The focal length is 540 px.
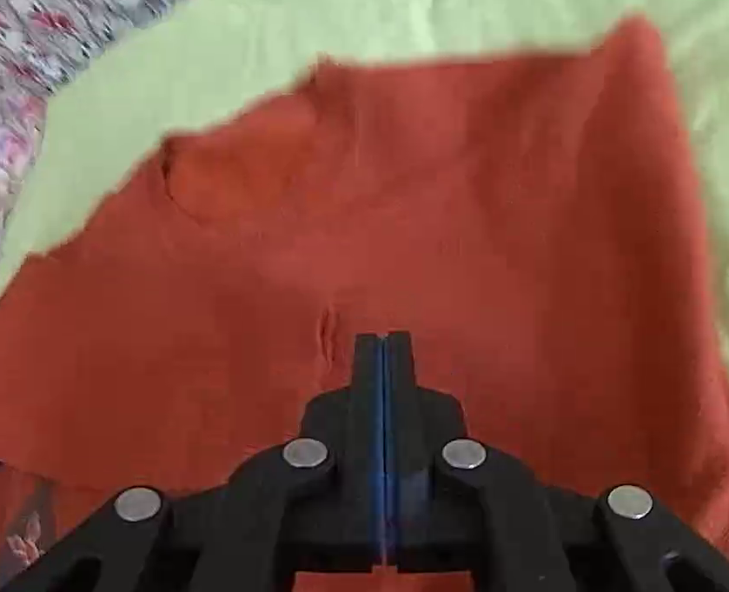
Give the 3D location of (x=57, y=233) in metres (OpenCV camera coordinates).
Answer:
(-0.295, -0.050, 0.452)

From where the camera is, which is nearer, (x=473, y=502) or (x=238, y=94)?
(x=473, y=502)

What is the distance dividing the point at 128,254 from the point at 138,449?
0.141m

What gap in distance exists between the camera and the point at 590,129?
17.2cm

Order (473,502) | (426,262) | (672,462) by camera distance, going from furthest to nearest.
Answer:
1. (426,262)
2. (672,462)
3. (473,502)

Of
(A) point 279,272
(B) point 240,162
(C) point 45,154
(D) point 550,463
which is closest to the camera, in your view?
(D) point 550,463

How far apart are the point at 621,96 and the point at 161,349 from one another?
0.256 metres

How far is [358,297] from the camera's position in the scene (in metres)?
0.226

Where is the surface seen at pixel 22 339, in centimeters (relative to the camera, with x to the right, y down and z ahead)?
(-27.8, 4.6, 37.3)

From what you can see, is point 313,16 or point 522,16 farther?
point 313,16

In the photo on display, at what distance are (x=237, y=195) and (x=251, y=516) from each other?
0.830 ft

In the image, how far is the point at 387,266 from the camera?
224 millimetres

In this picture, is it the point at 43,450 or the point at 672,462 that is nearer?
the point at 672,462

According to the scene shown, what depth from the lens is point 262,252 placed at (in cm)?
27.0

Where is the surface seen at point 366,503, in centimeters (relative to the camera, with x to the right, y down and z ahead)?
(0.0, 3.2, 7.9)

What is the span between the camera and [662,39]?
17.4 cm

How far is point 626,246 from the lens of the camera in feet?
0.500

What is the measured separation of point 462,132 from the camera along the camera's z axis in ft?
0.735

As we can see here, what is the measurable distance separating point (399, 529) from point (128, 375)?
0.260m

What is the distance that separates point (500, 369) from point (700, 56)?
5.57 inches

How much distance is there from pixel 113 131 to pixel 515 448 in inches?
17.31

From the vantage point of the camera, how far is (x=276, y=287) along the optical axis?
255mm

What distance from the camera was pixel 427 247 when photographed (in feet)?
0.705
